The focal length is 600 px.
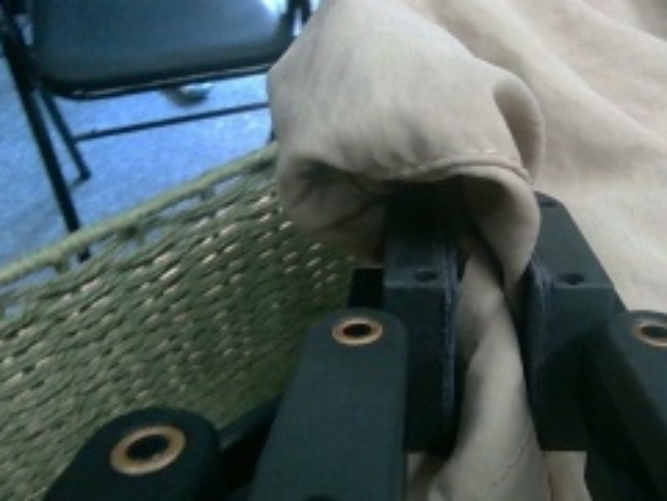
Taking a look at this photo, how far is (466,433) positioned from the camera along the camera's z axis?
0.265 ft

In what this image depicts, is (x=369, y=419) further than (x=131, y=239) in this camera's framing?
No

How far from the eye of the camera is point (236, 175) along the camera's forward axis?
0.24 meters

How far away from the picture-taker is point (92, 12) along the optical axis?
0.95 meters

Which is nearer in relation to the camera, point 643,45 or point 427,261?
point 427,261

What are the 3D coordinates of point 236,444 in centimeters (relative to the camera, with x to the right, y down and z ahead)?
(-1.0, 2.1, 6.9)

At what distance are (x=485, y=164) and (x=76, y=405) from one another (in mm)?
218

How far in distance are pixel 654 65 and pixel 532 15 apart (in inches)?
1.61

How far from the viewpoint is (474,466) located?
7.8 centimetres

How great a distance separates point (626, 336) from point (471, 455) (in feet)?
0.08

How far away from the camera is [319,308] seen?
0.32 meters

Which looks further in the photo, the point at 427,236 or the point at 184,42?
the point at 184,42

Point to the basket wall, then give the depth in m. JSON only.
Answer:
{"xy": [37, 344], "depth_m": 0.226}

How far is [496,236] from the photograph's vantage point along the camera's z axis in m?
0.09

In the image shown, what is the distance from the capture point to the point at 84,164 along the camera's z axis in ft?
4.28

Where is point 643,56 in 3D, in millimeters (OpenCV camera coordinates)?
(91, -57, 164)

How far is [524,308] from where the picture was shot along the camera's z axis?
0.277ft

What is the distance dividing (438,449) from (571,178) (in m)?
0.08
